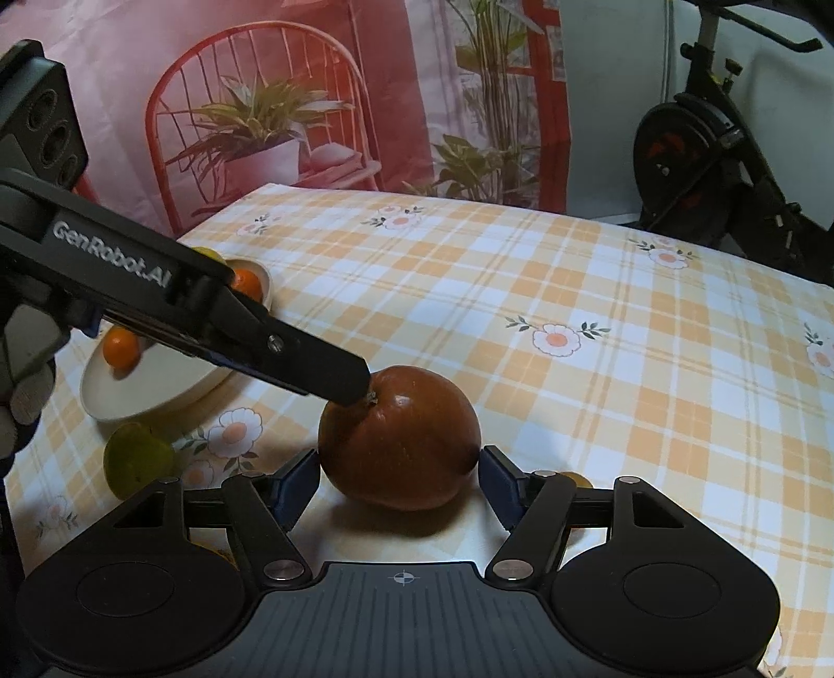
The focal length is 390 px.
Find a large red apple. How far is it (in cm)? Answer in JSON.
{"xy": [404, 448], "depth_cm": 12.4}
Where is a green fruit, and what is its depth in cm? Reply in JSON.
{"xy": [137, 457], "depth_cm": 17.7}
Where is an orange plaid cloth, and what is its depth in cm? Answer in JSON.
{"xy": [603, 354], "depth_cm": 21.7}
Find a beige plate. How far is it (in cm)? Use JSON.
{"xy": [169, 379], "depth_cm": 26.9}
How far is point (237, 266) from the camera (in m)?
0.334
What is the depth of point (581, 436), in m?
0.182
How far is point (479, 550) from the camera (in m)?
0.154
